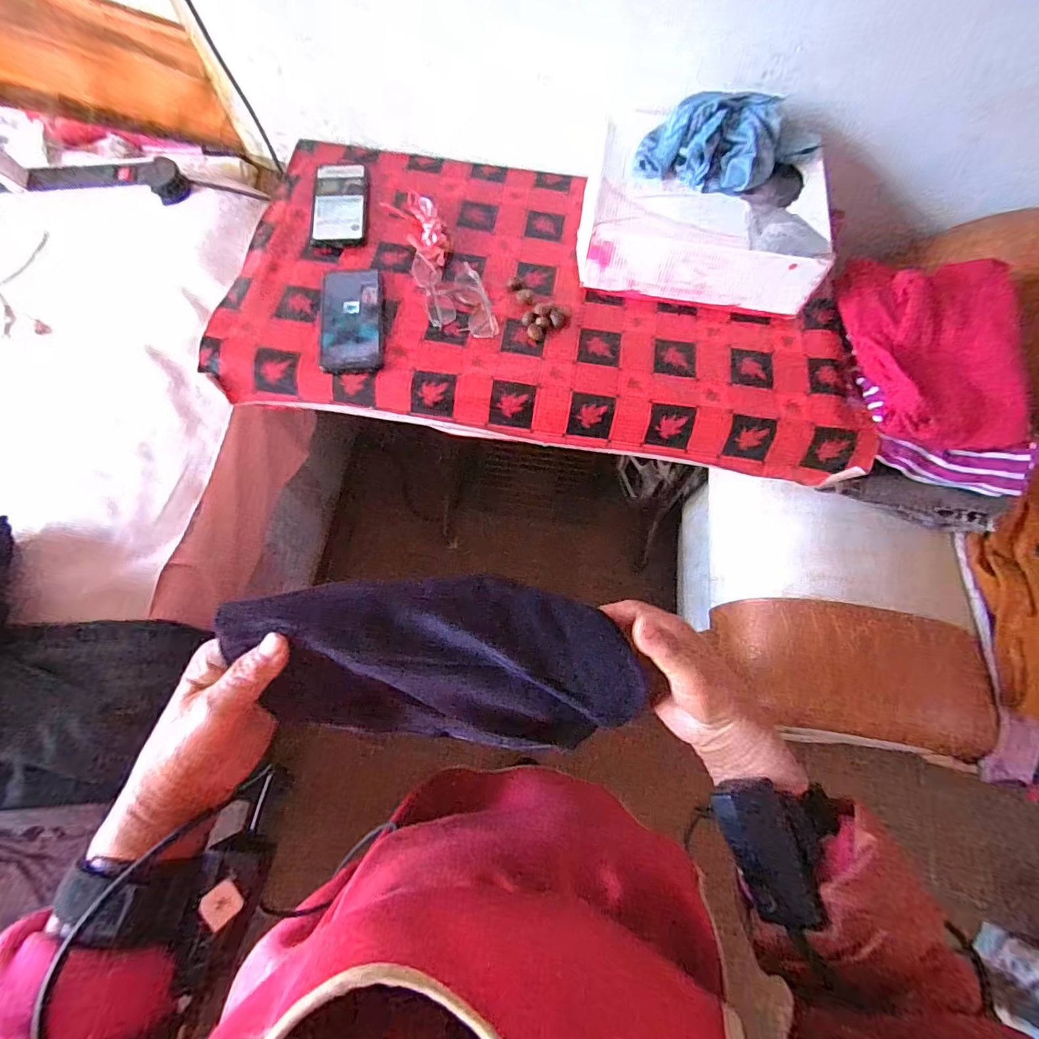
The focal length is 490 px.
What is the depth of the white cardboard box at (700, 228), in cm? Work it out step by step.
Edge pixels: (579, 222), (831, 222)
Actual size across the line of sight: about 34.2 cm
Apparent size = 831 - 579 = 252 px
Depth = focal length * actual size / apparent size = 490 * 34.2 / 252 = 66.5 cm
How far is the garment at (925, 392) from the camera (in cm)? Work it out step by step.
Edge pixels: (971, 260), (971, 492)
Actual size across the line of sight: about 29.5 cm
Apparent size = 492 - 260 = 232 px
Depth = focal length * actual size / apparent size = 490 * 29.5 / 232 = 62.3 cm
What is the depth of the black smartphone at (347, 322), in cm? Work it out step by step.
Edge pixels: (351, 271), (351, 374)
Actual size across the line of sight: about 13.4 cm
Apparent size = 374 - 271 = 103 px
Depth = focal length * actual size / apparent size = 490 * 13.4 / 103 = 63.7 cm
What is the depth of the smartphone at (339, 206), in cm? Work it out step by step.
Edge pixels: (342, 164), (337, 248)
Actual size across the line of sight: about 12.3 cm
Apparent size = sqrt((342 - 337)^2 + (248 - 164)^2) = 84 px
Depth = focal length * actual size / apparent size = 490 * 12.3 / 84 = 71.8 cm
